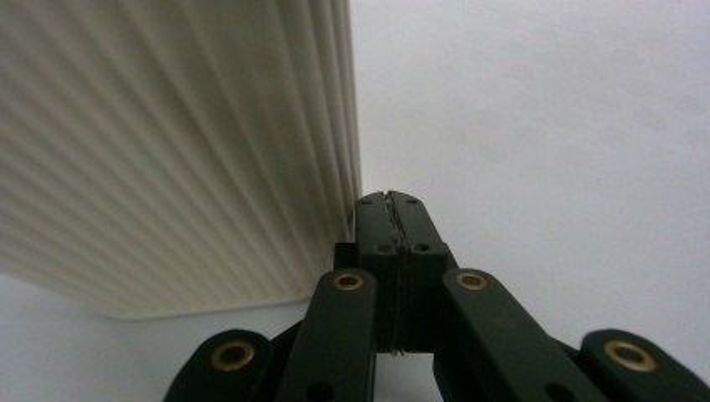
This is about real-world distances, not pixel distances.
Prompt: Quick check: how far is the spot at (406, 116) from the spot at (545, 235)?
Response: 7.0 centimeters

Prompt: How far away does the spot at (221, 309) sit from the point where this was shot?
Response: 9.7 centimeters

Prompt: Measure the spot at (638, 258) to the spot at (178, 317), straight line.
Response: 14.1 centimeters

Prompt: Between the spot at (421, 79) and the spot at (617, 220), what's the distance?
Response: 9.3 centimeters

